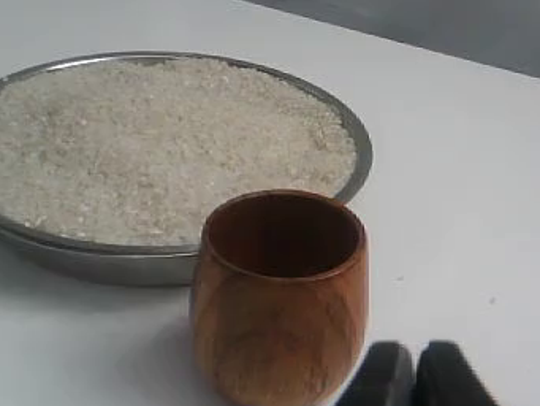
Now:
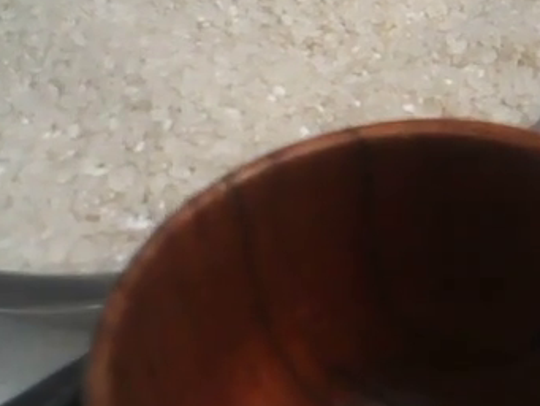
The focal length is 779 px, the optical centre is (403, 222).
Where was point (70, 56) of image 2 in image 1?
[109, 161]
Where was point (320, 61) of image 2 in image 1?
[227, 172]
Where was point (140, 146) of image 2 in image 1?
[150, 202]
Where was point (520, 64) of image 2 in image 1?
[321, 180]
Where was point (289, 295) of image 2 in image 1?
[237, 244]
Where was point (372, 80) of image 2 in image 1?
[254, 182]
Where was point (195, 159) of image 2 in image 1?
[178, 208]
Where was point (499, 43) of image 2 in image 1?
[313, 170]
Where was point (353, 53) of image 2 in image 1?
[243, 169]
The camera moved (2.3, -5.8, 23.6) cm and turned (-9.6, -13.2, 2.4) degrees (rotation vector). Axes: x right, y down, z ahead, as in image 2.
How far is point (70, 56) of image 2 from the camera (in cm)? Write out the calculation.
In image 1: (109, 161)
Lens distortion: small
With the camera's turn undone = (109, 161) rotated by (9.6, 13.2, -2.4) degrees = (291, 42)
Shift in x = 291 − 70 = 221 px
Pixels from centre = 291 − 403 = -112 px
Depth = (focal length × move right − pixels from centre × move ahead) ÷ shift = (779 × 2.3 − (-112) × 23.6) ÷ 221 = (1791.7 − (-2643.2)) ÷ 221 = 4434.9 ÷ 221 = 20.1 cm
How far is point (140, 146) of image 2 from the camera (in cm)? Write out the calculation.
In image 1: (150, 202)
Lens distortion: small
With the camera's turn undone = (150, 202) rotated by (9.6, 13.2, -2.4) degrees = (332, 80)
Shift in x = 332 − 140 = 192 px
Pixels from centre = 332 − 403 = -71 px
Depth = (focal length × move right − pixels from centre × move ahead) ÷ shift = (779 × 2.3 − (-71) × 23.6) ÷ 192 = (1791.7 − (-1675.6)) ÷ 192 = 3467.3 ÷ 192 = 18.1 cm
